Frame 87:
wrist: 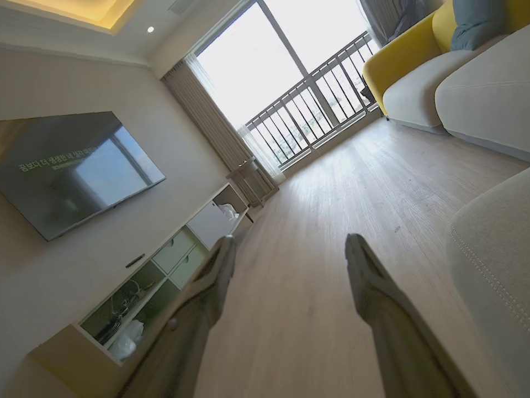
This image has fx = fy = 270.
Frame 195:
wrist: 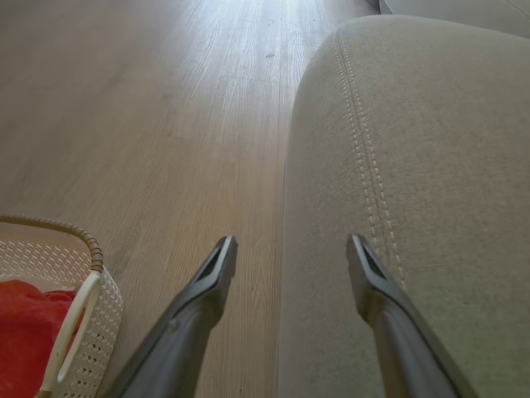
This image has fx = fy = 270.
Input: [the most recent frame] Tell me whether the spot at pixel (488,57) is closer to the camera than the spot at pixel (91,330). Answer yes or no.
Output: yes
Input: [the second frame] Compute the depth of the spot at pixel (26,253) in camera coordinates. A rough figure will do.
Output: 1 foot
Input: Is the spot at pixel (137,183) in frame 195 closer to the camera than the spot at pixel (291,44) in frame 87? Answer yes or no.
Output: yes
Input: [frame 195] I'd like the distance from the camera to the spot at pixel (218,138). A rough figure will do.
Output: 2 feet
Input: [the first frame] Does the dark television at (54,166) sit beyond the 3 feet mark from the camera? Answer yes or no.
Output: yes
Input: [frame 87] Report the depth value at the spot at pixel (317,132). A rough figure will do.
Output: 12 feet
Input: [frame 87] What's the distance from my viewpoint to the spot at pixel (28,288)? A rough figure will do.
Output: 4 feet
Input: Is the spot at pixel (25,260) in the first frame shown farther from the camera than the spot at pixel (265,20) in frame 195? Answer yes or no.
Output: yes
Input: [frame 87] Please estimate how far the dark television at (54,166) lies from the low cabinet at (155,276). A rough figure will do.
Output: 3 feet
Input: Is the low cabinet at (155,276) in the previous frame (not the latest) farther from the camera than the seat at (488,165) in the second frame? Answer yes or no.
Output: yes
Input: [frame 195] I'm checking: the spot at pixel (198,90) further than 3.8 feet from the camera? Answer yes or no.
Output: no
